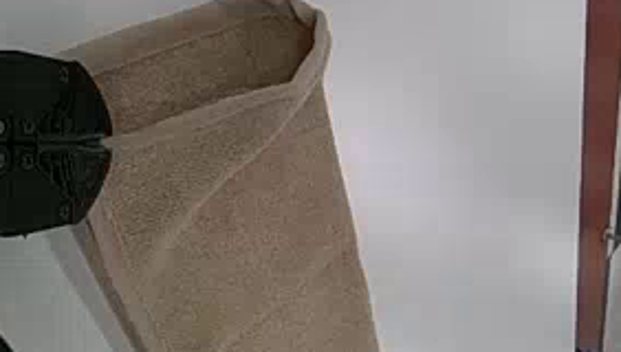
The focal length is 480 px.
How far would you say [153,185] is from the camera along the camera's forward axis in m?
0.24

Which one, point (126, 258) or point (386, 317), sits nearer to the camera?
point (126, 258)

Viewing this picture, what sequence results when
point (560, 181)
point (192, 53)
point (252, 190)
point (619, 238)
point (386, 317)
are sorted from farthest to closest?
point (619, 238) → point (560, 181) → point (386, 317) → point (252, 190) → point (192, 53)

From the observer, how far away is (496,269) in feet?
1.83

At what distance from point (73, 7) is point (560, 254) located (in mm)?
668

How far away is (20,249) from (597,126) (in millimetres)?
3196

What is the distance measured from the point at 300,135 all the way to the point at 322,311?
141 mm

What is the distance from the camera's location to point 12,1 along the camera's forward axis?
0.602 feet

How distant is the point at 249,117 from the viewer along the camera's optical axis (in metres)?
0.26

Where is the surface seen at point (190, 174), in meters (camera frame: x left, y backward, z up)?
(0.065, -0.254, 0.001)

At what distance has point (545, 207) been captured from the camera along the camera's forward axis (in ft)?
1.96

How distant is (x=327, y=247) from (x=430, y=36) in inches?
7.05

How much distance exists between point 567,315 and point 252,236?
649mm

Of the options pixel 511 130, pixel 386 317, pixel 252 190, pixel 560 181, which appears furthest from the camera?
pixel 560 181

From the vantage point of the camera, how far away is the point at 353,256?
369 mm

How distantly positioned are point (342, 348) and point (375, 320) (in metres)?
0.05

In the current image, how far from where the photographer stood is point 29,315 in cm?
22.9

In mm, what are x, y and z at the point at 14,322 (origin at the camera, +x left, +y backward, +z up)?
(144, -225, -72)

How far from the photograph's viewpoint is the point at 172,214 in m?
0.26

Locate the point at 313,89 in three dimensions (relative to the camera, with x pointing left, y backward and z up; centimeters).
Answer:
(-0.2, -29.5, 5.4)

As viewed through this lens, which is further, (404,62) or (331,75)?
(404,62)

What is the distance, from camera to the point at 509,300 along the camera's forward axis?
1.987 ft

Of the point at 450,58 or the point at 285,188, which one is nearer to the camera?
the point at 285,188
